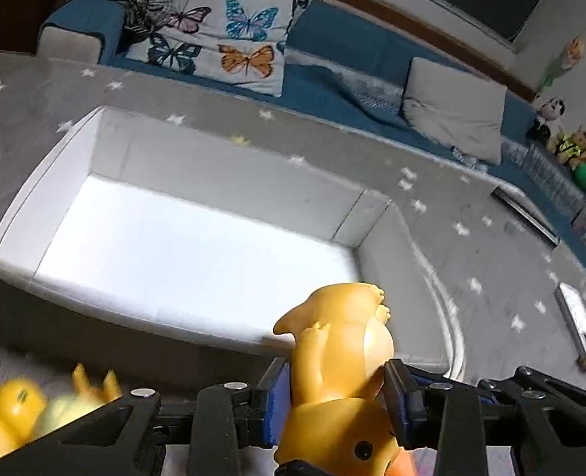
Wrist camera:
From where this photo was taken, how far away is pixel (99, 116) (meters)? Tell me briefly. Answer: Relative to the camera, pixel (99, 116) sits at a depth of 0.304 meters.
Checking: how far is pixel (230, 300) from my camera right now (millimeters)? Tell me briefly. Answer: Looking through the camera, pixel (230, 300) is about 307 millimeters away.
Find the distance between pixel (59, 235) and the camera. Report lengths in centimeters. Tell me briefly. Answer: Pixel (59, 235) lies at roughly 28.4 centimeters from the camera.
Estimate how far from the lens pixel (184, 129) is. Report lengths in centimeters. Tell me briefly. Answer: The camera is separated from pixel (184, 129) by 32.9 centimeters.
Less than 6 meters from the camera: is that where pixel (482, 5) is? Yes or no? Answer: yes
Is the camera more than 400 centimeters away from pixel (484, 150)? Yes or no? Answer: no
